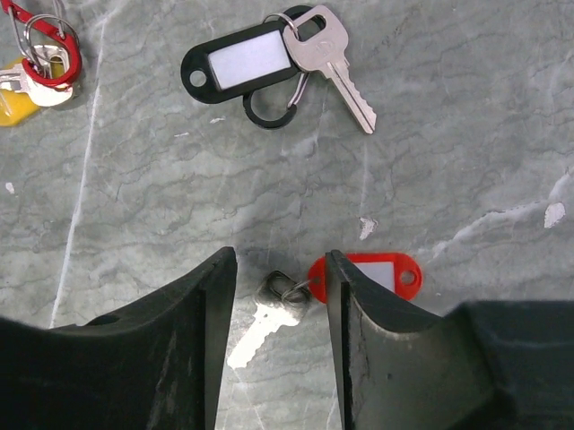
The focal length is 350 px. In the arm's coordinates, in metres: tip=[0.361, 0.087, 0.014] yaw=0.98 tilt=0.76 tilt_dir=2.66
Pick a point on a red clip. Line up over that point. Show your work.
Red clip: pixel (22, 15)
Spot straight below the gripper: (288, 248)
Error right in the image ~ -0.107 m
Error up in the image ~ 0.095 m
Image right, in the arm's axes = (cos(yaw), sin(yaw)) = (cos(0.98), sin(0.98)) = (0.557, 0.830)
Image up, in the arm's axes = (-sin(yaw), cos(yaw)) = (-0.830, 0.557)
Move = error right * image right + error up * image up = -0.107 * (0.557, 0.830) + 0.095 * (-0.830, 0.557) = (-0.138, -0.036) m
New position = tip + move = (0.361, 0.087) + (-0.138, -0.036) = (0.223, 0.051) m
Length of the move = sqrt((-0.138)**2 + (-0.036)**2) = 0.143 m
Lined up before moving (within 0.02 m)? 0.143 >= 0.02, so no
